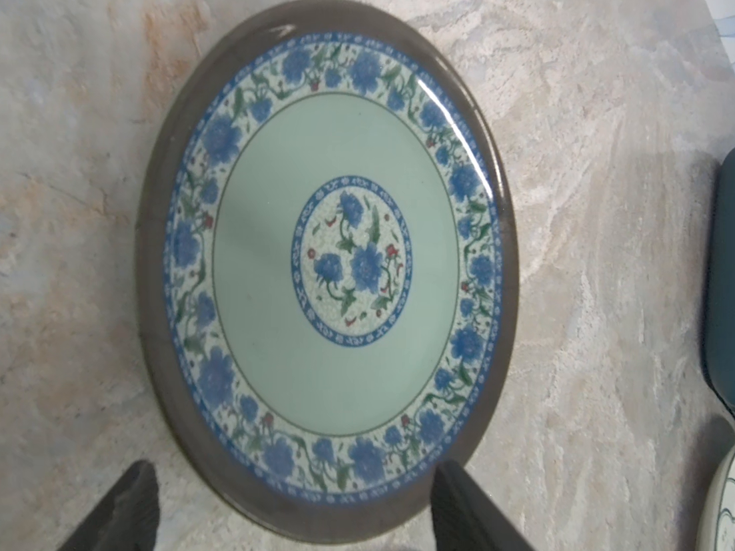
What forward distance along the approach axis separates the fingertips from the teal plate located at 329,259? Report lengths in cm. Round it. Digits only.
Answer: 6
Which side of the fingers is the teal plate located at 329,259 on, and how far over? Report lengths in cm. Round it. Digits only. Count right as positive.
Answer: 1
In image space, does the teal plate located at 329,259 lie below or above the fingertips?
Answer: above
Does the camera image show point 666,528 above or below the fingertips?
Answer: below
